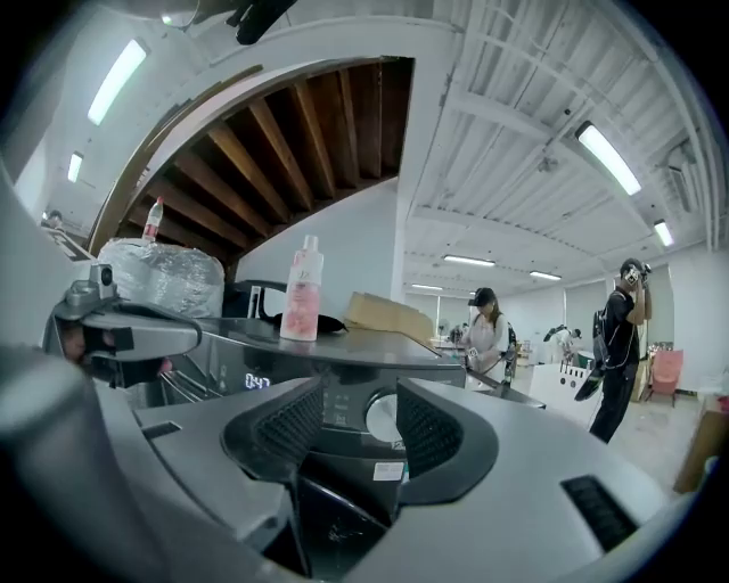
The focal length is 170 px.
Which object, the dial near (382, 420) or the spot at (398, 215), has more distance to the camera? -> spot at (398, 215)
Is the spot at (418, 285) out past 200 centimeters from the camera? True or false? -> True.
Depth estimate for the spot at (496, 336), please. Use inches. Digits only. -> 47.5
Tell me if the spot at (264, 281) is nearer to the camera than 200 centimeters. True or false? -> True.
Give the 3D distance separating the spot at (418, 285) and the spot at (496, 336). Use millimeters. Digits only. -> 3610
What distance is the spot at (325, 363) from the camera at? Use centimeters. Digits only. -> 18.5
